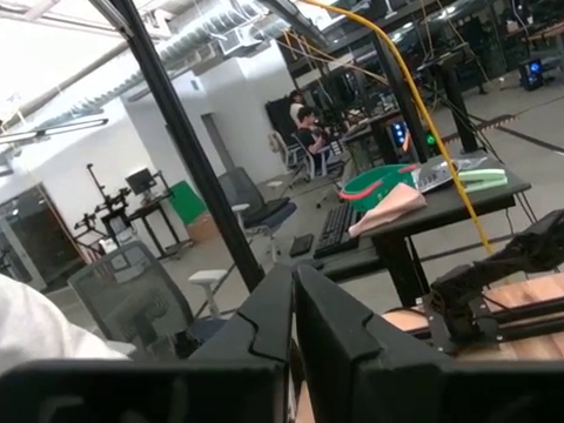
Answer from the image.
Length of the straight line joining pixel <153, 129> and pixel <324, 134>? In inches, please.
The distance is about 95.0 in.
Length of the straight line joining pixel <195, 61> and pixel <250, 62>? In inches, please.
The distance is about 30.5 in.
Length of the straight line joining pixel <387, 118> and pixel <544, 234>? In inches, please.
The distance is about 132.8 in.
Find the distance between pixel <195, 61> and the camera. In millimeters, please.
5233 mm or so.
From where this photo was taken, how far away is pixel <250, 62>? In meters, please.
5.288 m or so.
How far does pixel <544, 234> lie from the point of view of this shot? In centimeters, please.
Looks like 48.7 cm.
